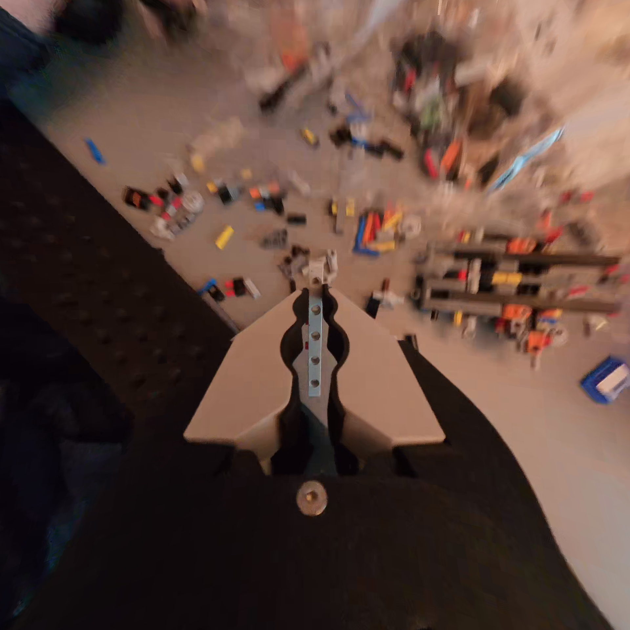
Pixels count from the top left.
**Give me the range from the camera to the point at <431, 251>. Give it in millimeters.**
213 mm

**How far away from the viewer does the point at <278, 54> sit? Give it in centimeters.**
19.7 cm

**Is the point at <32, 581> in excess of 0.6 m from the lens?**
nope

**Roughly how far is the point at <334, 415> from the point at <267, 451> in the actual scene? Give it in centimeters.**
2.0 cm

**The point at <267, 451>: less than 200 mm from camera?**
yep

